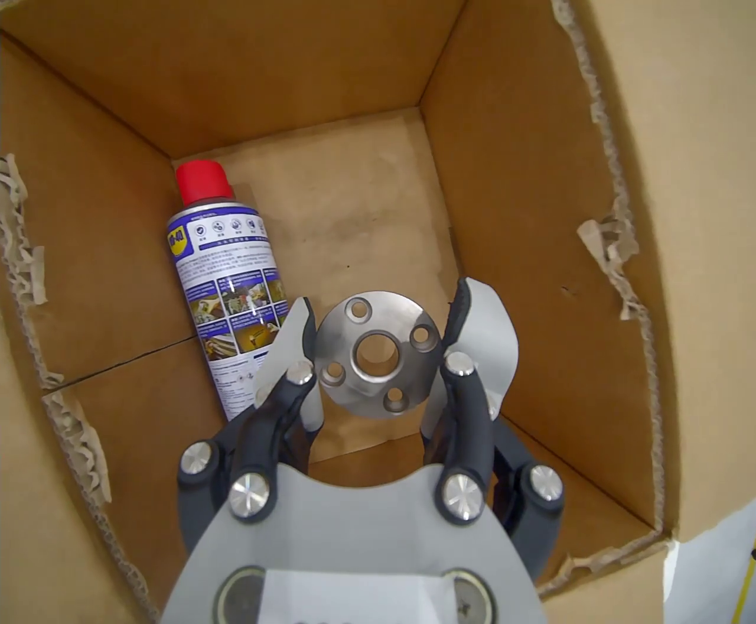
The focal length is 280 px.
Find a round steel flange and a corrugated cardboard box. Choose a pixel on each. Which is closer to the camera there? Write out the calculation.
Round steel flange: at (394, 386), depth ~ 11.8 cm
Corrugated cardboard box: at (492, 172), depth ~ 17.4 cm
Compare the depths: 11.8 < 17.4
Answer: round steel flange
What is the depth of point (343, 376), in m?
0.118
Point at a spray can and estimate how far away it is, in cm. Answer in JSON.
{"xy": [219, 243], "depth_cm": 17.6}
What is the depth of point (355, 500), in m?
0.058
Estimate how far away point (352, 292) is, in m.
0.248
